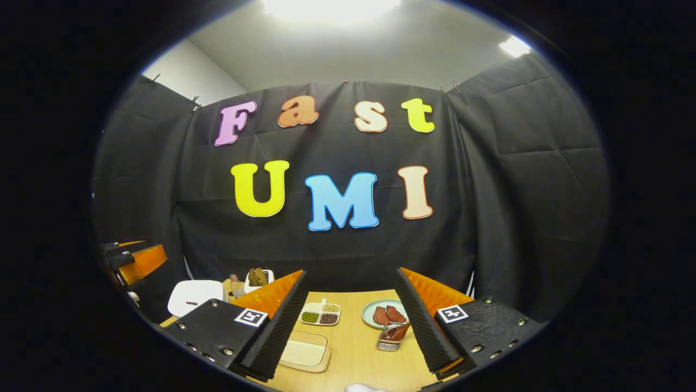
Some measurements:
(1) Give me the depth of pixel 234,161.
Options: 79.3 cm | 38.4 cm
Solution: 79.3 cm
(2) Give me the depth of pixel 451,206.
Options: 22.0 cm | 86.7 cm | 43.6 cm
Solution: 86.7 cm
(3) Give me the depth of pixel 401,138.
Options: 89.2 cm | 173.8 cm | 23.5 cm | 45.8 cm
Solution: 89.2 cm
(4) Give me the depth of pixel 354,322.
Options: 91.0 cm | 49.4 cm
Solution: 49.4 cm
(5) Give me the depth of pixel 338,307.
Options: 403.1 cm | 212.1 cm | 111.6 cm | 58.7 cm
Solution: 58.7 cm
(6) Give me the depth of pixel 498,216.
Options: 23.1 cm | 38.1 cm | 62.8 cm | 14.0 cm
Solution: 62.8 cm
